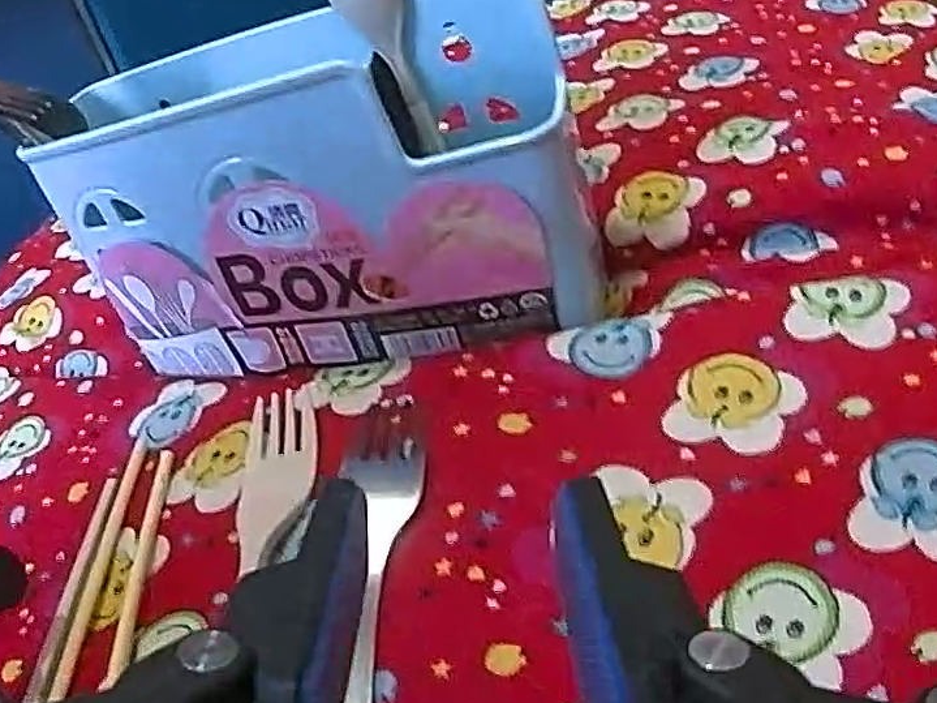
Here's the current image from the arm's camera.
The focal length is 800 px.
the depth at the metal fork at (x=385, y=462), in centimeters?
about 22.5 cm
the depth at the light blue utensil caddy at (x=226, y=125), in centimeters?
about 22.7 cm
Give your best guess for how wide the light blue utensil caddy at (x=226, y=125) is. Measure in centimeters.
about 12.4 cm
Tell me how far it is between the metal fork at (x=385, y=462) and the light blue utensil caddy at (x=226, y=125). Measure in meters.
about 0.109 m
